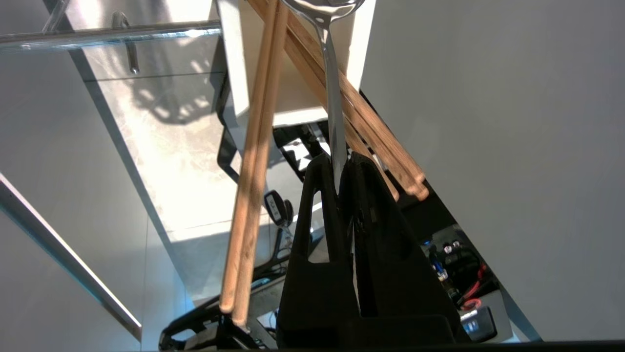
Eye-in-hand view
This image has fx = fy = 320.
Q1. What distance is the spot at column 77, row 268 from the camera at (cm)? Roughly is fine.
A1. 48 cm

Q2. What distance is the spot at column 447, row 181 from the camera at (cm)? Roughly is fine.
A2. 20 cm

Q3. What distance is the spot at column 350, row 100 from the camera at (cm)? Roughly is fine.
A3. 18 cm

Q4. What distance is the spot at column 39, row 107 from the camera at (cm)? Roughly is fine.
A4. 45 cm

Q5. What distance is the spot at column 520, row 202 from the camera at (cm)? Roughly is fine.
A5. 15 cm

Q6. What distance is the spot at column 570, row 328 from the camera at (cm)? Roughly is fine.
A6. 14 cm

